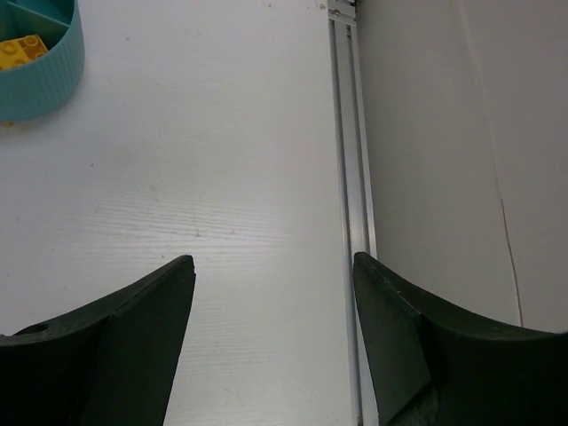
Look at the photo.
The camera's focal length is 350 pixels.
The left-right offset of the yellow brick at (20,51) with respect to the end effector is 20 cm left.
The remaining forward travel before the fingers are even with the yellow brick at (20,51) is 20 cm.
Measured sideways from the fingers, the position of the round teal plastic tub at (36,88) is 19 cm left.
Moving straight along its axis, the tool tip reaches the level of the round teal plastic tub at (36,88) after 18 cm.
